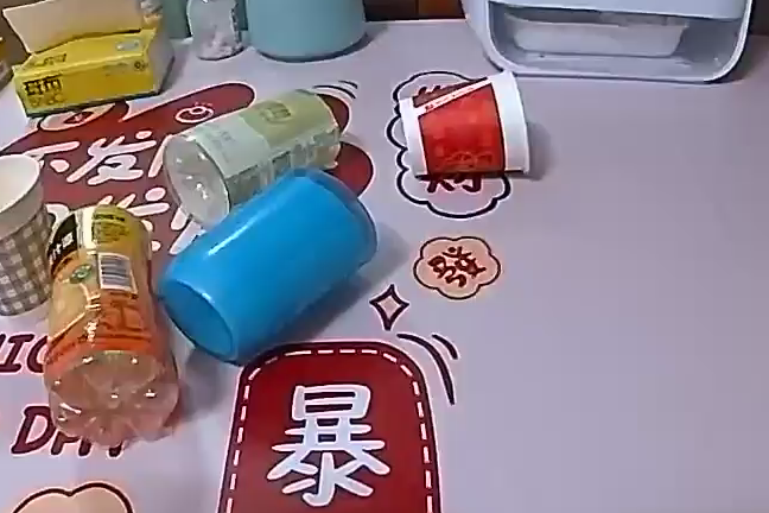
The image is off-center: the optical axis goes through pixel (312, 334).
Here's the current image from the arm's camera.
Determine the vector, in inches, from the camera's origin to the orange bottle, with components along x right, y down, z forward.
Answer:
(-3.7, -0.7, 12.6)
